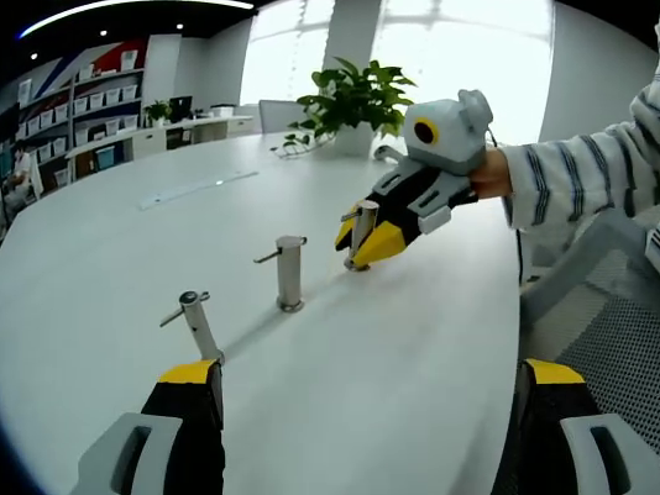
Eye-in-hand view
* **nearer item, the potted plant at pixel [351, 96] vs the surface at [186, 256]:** The surface at [186, 256].
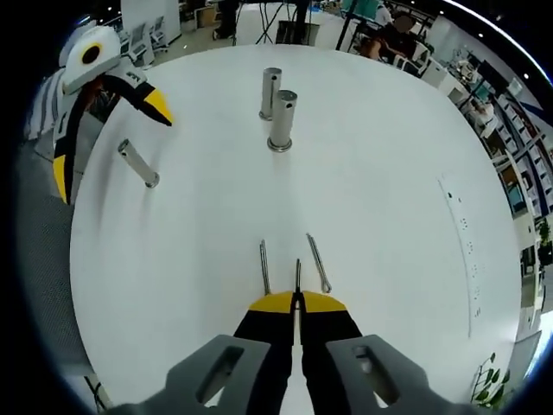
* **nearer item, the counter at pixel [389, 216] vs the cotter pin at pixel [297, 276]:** The cotter pin.
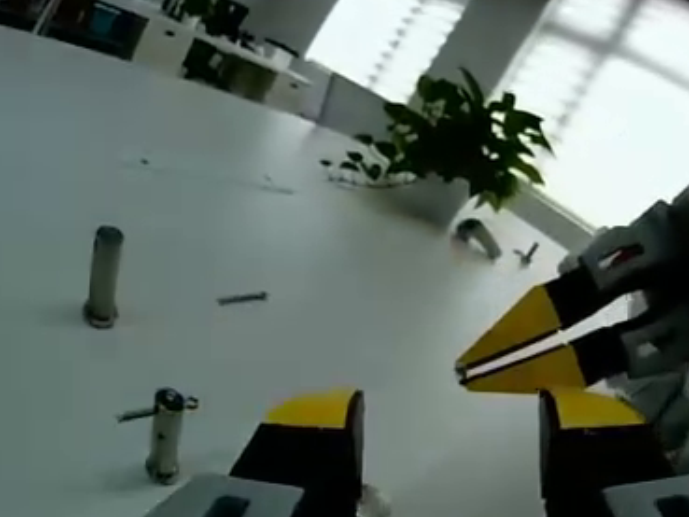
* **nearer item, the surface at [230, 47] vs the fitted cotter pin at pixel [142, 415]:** The fitted cotter pin at pixel [142, 415].
